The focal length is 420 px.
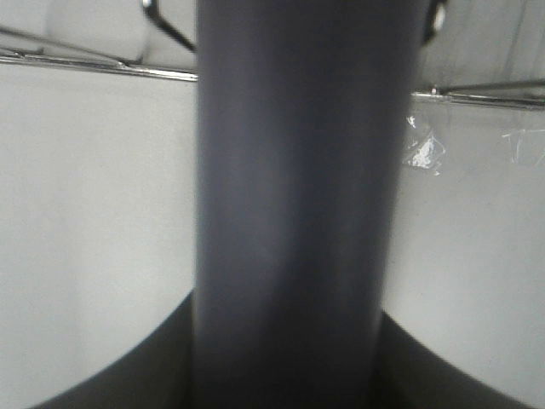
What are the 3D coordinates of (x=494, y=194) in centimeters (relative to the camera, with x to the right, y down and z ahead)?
(8.7, 0.2, 16.8)

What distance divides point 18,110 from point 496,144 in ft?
0.61

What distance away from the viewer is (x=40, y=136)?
0.17 m

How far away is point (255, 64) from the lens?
0.218 feet

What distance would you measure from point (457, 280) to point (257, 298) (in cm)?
13.3

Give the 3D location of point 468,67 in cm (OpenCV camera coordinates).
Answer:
(7.1, -4.4, 15.5)

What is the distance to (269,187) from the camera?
70 mm

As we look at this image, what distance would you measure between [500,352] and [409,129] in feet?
0.35

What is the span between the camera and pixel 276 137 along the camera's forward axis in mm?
68

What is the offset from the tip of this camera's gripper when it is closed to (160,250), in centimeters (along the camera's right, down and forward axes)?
(-4.8, -0.6, 6.2)

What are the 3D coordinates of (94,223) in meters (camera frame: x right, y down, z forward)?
(-0.075, 0.014, 0.180)

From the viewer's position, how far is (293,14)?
64 millimetres

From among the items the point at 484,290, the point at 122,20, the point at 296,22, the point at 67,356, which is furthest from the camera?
the point at 67,356

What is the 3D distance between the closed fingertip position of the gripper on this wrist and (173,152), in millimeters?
79

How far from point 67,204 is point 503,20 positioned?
181mm

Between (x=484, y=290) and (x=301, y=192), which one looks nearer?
(x=301, y=192)

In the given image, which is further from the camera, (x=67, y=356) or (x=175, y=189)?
(x=67, y=356)

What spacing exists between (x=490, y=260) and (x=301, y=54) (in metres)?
0.15

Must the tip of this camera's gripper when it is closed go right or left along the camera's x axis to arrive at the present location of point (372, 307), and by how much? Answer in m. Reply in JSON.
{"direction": "right", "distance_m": 0.022}

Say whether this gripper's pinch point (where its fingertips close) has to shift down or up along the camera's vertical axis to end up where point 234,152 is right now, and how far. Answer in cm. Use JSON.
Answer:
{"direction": "up", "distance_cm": 3.7}

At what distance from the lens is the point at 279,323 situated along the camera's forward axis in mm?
74

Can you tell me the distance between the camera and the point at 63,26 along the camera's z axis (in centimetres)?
16.0

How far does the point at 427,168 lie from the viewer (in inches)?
6.57

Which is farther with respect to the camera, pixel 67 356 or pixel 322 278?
pixel 67 356

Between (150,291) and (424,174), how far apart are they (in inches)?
4.95

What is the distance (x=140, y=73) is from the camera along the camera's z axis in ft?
0.53

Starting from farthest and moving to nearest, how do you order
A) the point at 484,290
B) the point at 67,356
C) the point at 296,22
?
the point at 67,356, the point at 484,290, the point at 296,22
